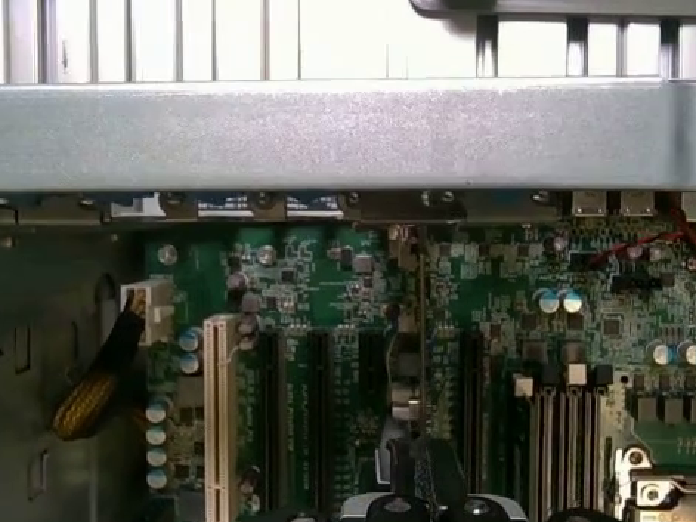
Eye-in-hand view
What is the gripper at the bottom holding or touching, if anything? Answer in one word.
Card

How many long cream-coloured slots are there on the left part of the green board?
There is one long cream-coloured slot.

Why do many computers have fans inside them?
Fans move air through the computer to carry away heat and keep its parts from overheating.

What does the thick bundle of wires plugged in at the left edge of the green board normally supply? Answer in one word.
Power

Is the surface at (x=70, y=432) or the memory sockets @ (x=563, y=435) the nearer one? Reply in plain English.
It's the surface at (x=70, y=432).

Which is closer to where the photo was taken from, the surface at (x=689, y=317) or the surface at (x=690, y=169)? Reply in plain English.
The surface at (x=690, y=169) sits closer.

